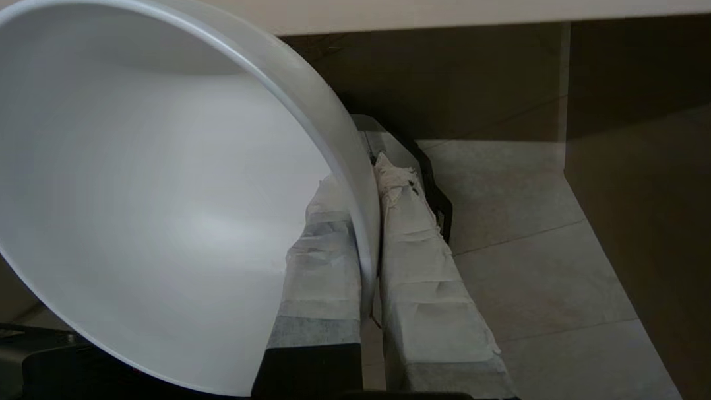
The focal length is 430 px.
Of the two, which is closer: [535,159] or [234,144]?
[234,144]

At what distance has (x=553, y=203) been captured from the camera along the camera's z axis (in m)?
1.154

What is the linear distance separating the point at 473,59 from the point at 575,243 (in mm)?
573

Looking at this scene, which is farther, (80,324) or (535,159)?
(535,159)

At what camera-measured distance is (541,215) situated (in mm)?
1174

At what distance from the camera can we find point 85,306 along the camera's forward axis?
13.4 cm

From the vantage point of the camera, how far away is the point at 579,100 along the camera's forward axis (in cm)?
89.6

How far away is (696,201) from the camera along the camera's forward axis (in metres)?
0.410

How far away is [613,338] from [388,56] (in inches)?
41.06

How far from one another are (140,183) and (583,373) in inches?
60.71

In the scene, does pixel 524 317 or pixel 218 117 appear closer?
pixel 218 117

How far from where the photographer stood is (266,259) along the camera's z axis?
161mm

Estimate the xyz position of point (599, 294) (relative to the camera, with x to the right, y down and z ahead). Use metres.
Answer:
(0.690, 0.269, 1.233)

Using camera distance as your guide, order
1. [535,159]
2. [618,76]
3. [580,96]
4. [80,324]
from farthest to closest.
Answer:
[535,159] → [580,96] → [618,76] → [80,324]

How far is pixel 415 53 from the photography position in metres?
1.071

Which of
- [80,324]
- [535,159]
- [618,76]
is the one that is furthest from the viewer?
[535,159]

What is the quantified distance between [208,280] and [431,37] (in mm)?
1021

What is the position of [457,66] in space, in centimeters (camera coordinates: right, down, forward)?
(25.0, -32.8, 106.3)

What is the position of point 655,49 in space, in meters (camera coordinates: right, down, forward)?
(0.334, -0.168, 0.490)

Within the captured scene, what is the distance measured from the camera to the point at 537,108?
106.4cm

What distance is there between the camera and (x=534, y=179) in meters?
1.138

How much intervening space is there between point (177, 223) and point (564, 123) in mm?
1094

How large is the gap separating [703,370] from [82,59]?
1.795 feet
